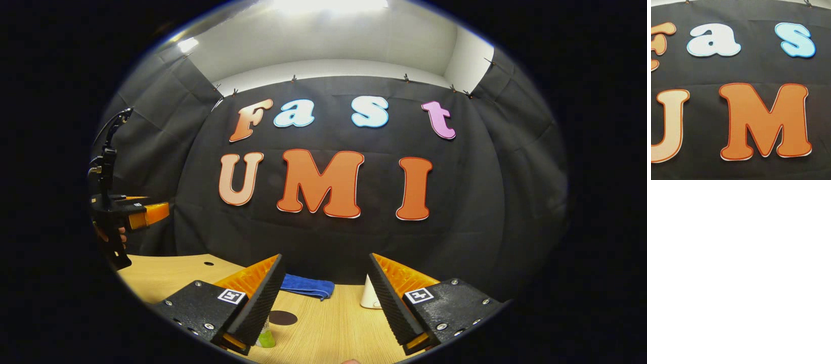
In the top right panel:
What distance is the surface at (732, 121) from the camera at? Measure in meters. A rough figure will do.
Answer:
0.65 meters from the camera.
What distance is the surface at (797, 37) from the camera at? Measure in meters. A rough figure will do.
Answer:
0.89 meters from the camera.
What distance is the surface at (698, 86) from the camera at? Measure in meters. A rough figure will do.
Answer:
0.69 meters from the camera.
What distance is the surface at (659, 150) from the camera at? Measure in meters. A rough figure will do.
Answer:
0.56 meters from the camera.
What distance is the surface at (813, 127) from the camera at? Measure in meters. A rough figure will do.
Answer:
0.68 meters from the camera.
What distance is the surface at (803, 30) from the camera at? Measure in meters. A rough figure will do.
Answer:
0.92 meters from the camera.
